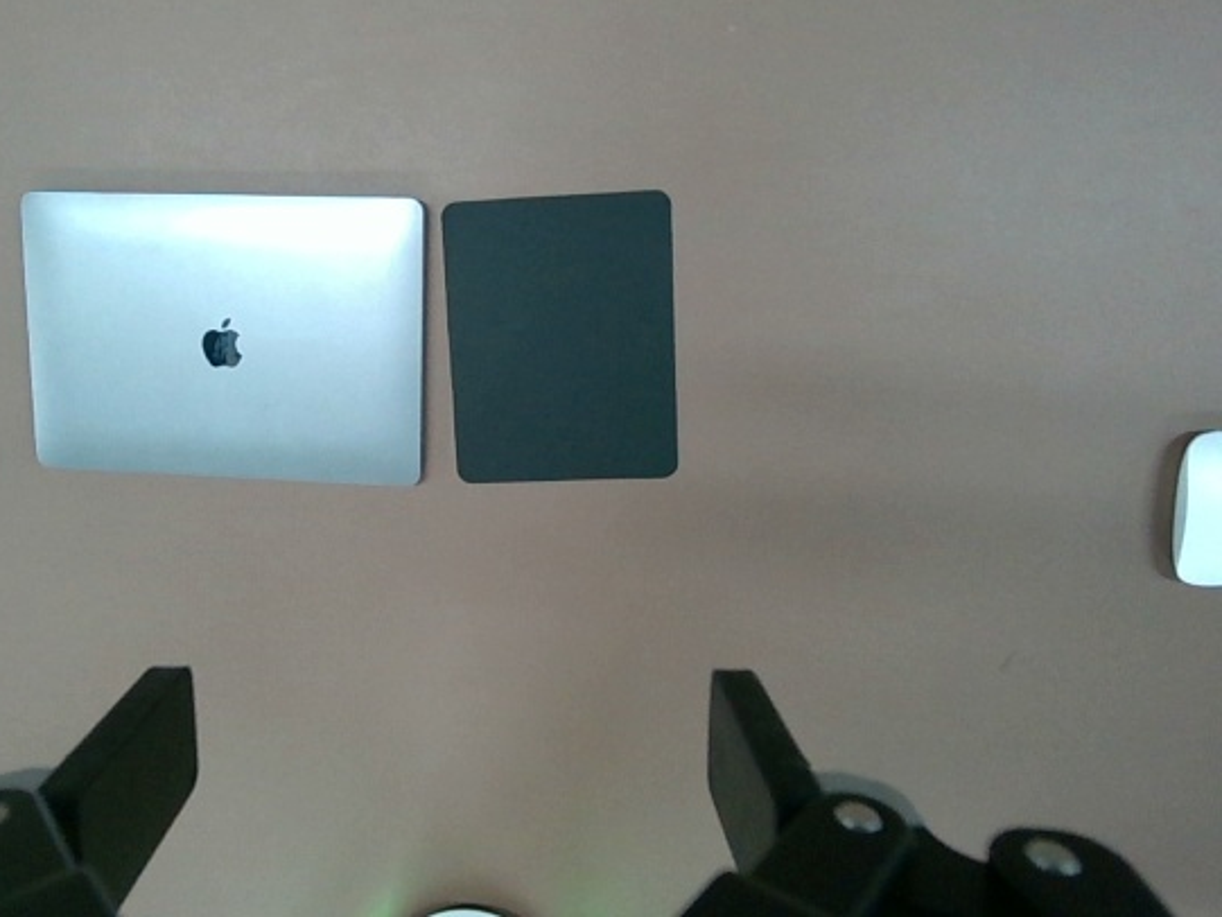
Tell me how wide the silver laptop at (220, 335) is. (Unit: cm)
around 21.1 cm
What is the distance between the camera and the silver laptop at (220, 335) in cm?
around 65.1 cm
Looking at this picture, how long is the silver laptop at (220, 335) in cm?
around 30.3 cm
